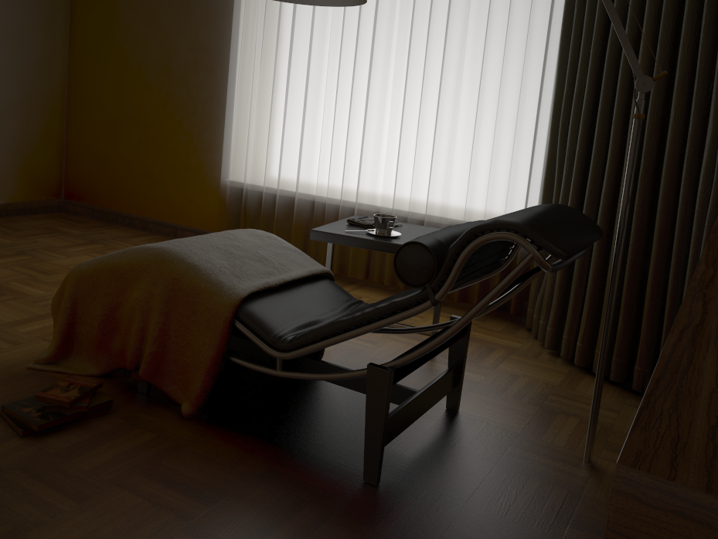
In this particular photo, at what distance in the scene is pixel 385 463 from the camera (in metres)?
2.11

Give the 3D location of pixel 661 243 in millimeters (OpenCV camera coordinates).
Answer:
(1167, -100, 2649)

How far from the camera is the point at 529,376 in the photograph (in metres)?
2.91

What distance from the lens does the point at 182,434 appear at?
2156mm

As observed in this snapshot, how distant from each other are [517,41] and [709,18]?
45.7 inches

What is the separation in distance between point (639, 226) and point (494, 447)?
3.62 feet

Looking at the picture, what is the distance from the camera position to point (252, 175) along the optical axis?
4.30m

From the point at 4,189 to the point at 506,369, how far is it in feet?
12.9

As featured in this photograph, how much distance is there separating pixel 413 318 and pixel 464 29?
1532 mm

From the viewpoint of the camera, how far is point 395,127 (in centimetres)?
380

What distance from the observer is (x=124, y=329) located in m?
2.39

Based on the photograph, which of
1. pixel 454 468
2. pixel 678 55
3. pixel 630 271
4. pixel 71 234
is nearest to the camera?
pixel 454 468

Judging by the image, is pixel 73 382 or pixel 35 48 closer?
pixel 73 382

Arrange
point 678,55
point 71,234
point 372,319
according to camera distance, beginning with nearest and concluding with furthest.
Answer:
point 372,319
point 678,55
point 71,234

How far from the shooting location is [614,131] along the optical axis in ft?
9.16

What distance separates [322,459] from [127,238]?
3090mm

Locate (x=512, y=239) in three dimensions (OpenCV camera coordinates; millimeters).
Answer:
(378, -75, 1690)

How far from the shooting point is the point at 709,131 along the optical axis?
7.79 ft

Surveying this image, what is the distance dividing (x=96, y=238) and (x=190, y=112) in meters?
1.06

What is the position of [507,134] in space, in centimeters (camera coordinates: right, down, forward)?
(77, -70, 350)

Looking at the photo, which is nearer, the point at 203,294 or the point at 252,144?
the point at 203,294

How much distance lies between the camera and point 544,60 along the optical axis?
3314 millimetres

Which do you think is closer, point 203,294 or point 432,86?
point 203,294
